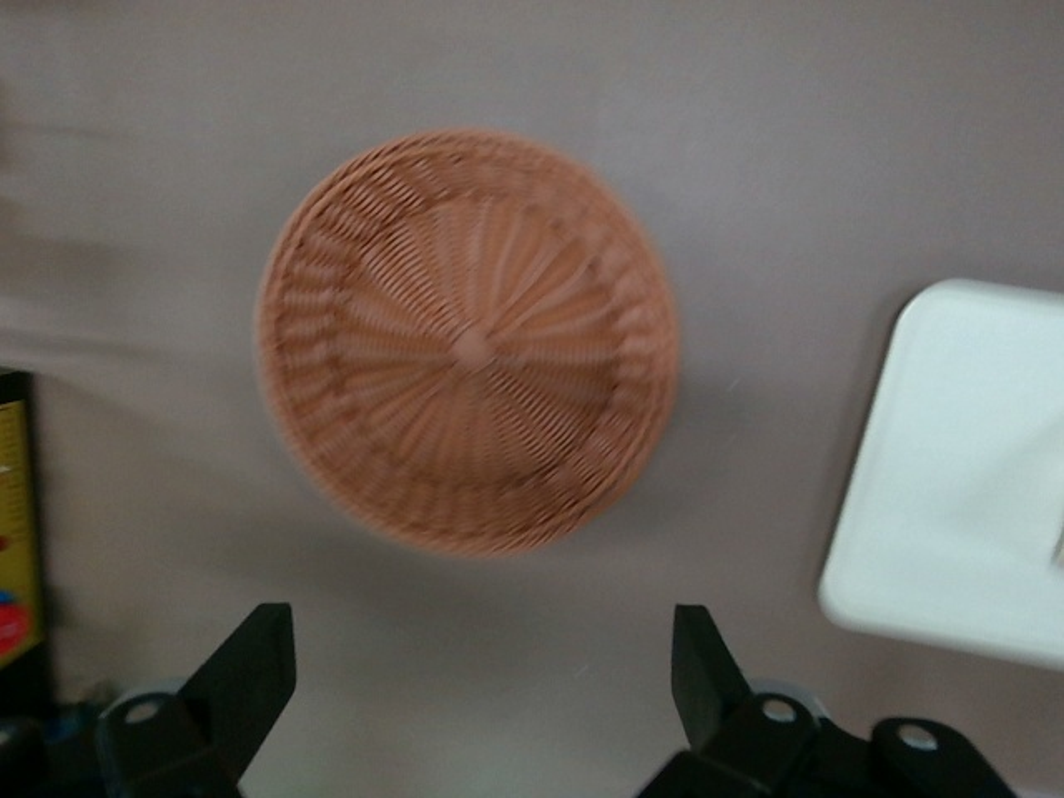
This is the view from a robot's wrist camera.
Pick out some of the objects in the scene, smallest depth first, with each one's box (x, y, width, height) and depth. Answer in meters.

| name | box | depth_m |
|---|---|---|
| white plastic tray | [820, 281, 244, 387] | 0.487 |
| round brown wicker basket | [258, 130, 420, 425] | 0.489 |
| black and yellow box | [0, 369, 53, 348] | 0.597 |

